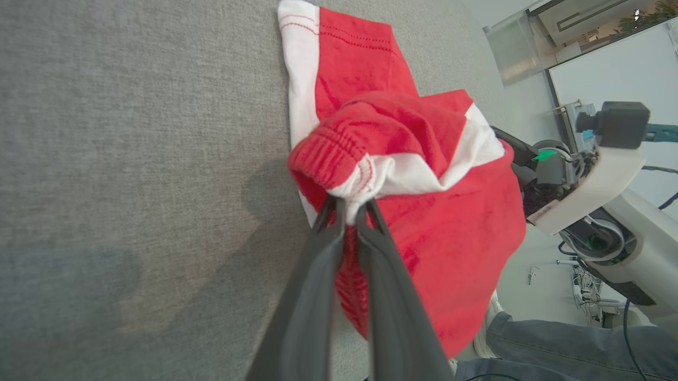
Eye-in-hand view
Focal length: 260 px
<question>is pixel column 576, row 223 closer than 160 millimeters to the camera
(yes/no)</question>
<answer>No</answer>
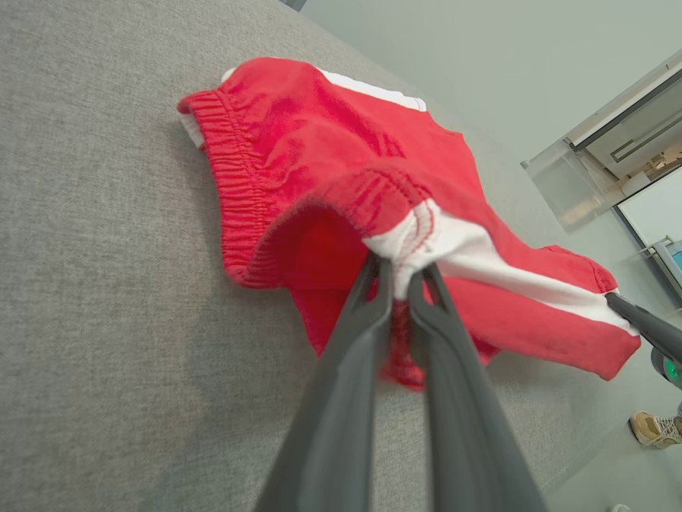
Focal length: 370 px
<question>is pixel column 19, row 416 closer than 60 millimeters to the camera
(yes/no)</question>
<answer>No</answer>
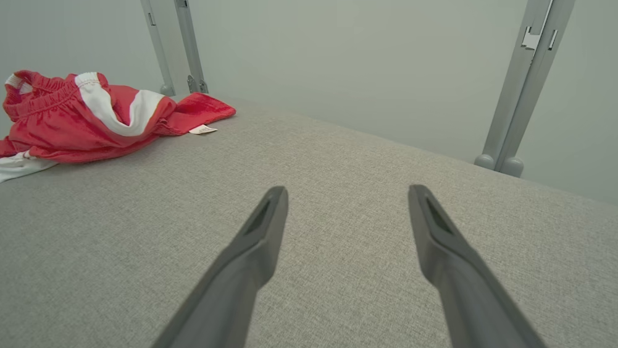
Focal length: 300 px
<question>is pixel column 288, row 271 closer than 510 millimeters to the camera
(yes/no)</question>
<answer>Yes</answer>
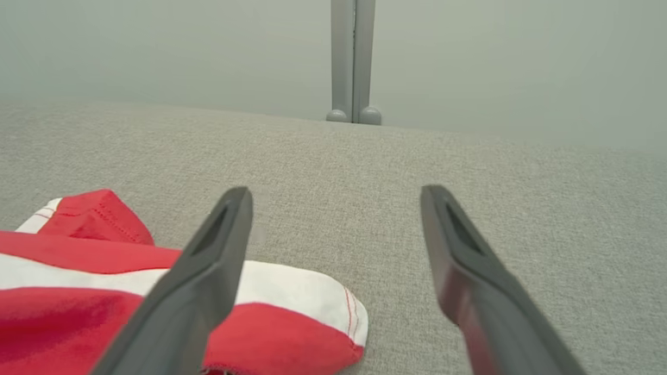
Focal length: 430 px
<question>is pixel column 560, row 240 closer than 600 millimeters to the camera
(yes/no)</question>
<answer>Yes</answer>
